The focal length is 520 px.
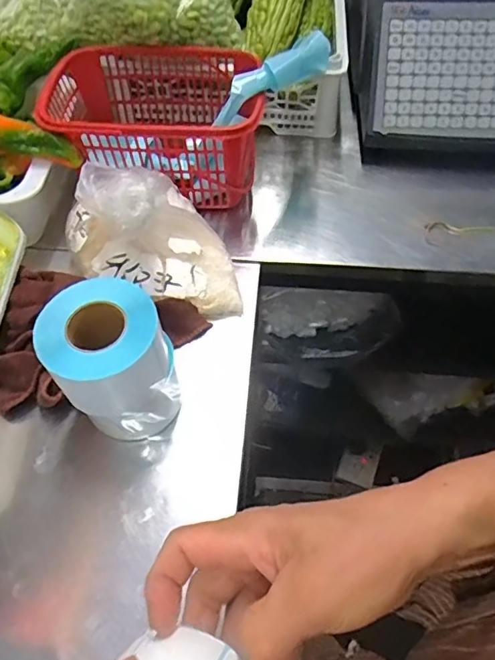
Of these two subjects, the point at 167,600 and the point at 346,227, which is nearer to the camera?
the point at 167,600

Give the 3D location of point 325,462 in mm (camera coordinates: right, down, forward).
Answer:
(164, 279, 1089)

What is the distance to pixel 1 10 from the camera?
632 millimetres

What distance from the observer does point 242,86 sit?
50.1 cm

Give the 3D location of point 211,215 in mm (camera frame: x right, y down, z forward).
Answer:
(-41, -130, 589)

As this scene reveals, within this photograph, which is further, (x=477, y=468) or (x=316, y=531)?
(x=477, y=468)

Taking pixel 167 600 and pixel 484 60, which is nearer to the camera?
pixel 167 600

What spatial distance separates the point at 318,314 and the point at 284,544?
52.3cm

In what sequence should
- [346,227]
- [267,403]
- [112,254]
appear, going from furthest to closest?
1. [267,403]
2. [346,227]
3. [112,254]

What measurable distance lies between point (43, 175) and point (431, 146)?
0.44 meters

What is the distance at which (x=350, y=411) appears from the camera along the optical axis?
97.8 cm

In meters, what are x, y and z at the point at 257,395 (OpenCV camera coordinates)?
(0.017, 0.117, 0.928)

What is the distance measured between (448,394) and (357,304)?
0.39m

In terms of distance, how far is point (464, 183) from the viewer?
640 mm

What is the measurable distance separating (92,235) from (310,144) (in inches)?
12.71

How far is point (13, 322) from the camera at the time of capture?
0.47 m

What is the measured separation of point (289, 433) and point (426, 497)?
29.58 inches

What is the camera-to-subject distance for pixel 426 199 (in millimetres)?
627

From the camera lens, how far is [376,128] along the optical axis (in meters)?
0.62

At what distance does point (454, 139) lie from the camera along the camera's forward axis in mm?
620

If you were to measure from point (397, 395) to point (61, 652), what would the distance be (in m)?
0.72

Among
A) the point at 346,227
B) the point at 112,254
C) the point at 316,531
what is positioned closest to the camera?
the point at 316,531

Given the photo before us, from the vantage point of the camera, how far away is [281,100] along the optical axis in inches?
25.67
